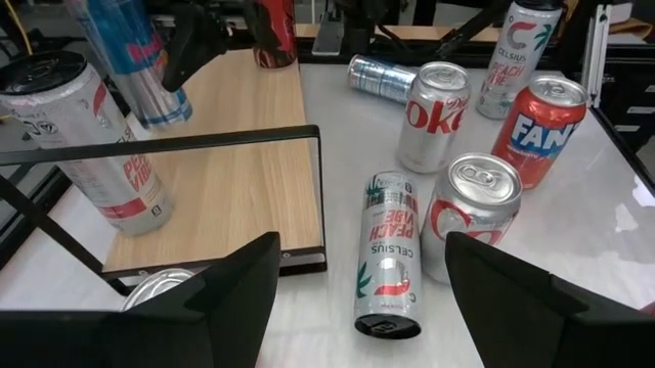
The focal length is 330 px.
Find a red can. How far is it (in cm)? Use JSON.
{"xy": [549, 110], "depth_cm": 31.4}
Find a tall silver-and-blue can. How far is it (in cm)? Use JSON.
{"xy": [113, 19], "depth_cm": 24.6}
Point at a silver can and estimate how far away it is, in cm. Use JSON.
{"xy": [476, 194], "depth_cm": 23.8}
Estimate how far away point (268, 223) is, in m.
0.316
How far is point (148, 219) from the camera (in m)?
0.297
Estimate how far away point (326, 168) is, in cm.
42.6
